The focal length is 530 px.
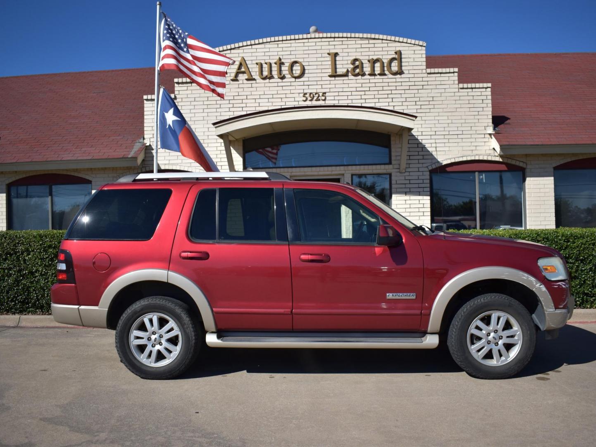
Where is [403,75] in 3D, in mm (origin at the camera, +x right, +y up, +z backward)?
(2184, 3050, -10909)

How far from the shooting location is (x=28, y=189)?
11472 mm

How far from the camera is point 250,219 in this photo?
524cm

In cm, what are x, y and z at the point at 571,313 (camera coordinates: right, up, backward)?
(266, -88, -516)

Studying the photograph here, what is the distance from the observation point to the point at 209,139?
11.0m

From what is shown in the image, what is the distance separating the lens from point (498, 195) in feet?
35.3

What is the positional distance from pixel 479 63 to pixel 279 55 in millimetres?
5984

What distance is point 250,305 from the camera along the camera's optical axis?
16.5 ft

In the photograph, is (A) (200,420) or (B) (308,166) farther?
(B) (308,166)

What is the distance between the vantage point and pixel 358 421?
4.03 metres

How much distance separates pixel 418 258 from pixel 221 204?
2008mm

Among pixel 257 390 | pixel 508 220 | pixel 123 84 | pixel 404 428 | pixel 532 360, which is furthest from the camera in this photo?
pixel 123 84

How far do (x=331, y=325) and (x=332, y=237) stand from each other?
840 millimetres

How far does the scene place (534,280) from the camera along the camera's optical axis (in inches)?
196

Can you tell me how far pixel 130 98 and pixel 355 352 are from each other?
9650 millimetres

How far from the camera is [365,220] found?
5.17m

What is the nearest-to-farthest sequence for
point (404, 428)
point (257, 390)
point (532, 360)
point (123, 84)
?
point (404, 428), point (257, 390), point (532, 360), point (123, 84)

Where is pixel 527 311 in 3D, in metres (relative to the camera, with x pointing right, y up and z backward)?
(2.16, -0.83, -5.01)

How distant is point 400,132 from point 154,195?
626 centimetres

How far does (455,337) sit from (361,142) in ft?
21.6

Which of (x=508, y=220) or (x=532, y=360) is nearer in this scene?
(x=532, y=360)

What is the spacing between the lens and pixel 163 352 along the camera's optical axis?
5063 mm
